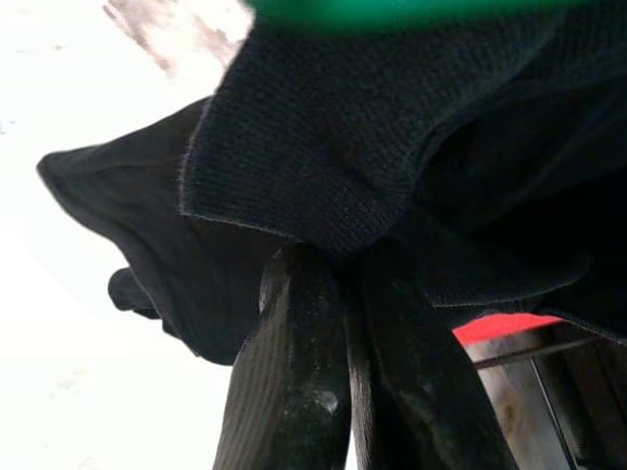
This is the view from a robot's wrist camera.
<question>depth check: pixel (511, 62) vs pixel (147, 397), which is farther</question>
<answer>Pixel (147, 397)</answer>
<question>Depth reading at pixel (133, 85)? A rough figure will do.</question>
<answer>About 761 mm</answer>
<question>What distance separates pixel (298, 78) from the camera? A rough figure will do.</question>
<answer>About 71 mm</answer>
